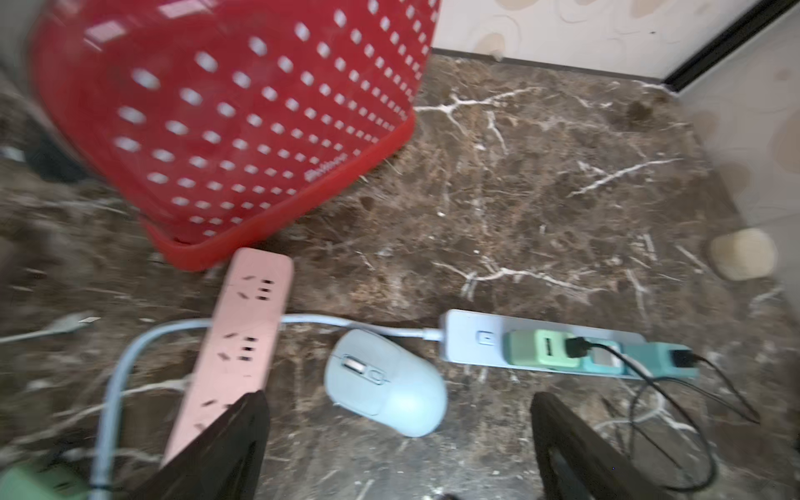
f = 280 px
> Sweeping the pink power strip closer to the pale blue wireless mouse: fingers go on which side of the pink power strip, left or right, in the camera view?
Left.
> If the image centre were the origin and the x-axis pointed right, would the pink power strip's x value be negative or positive?
Negative.
